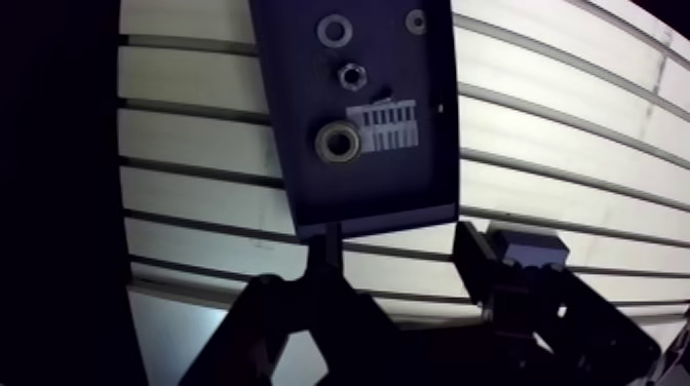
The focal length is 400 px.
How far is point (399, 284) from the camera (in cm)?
35.9
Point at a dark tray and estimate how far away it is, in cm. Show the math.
Position in the image: (365, 122)
Edges: (271, 121), (457, 106)
Apparent span = √((457 - 271)² + (121 - 106)²) = 187 px
Physical span ≈ 12.7 cm
Distance = focal length × physical span / apparent span = 400 × 12.7 / 187 = 27.2 cm
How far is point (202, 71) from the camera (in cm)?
26.5
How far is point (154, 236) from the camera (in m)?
0.328
